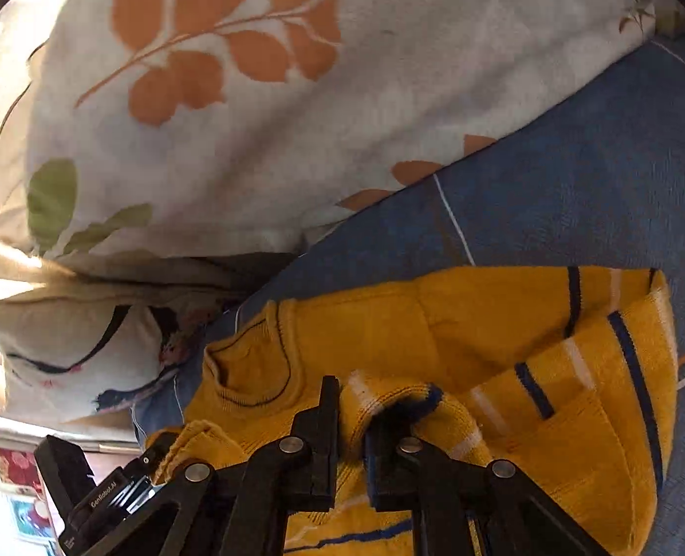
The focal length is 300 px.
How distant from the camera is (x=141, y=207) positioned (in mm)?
132

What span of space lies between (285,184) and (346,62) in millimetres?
79

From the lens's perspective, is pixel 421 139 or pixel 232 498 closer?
pixel 232 498

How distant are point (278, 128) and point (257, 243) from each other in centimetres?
11.8

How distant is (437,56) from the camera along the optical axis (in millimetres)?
91

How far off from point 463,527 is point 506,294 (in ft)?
0.31

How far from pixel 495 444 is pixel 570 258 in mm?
84

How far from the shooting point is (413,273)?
0.515ft

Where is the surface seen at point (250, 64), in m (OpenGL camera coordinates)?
(-0.030, 0.073, -0.080)

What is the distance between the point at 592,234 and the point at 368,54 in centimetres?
11.6

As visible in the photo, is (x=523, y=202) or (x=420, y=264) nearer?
(x=523, y=202)

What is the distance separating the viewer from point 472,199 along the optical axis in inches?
5.61

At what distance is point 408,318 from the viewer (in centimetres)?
14.2

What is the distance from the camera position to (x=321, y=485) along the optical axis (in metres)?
0.06

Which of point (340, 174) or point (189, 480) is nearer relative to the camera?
point (189, 480)

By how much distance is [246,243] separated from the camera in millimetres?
215

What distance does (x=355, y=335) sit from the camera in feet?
0.52

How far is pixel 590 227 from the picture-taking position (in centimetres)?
9.9

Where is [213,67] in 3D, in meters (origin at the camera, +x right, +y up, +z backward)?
(-0.043, 0.073, -0.077)

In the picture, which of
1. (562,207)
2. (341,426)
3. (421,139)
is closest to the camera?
(341,426)

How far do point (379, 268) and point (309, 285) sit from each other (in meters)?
0.06

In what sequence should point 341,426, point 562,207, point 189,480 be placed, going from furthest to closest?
point 562,207
point 341,426
point 189,480

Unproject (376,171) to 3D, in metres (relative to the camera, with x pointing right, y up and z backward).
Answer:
(0.019, 0.060, -0.162)
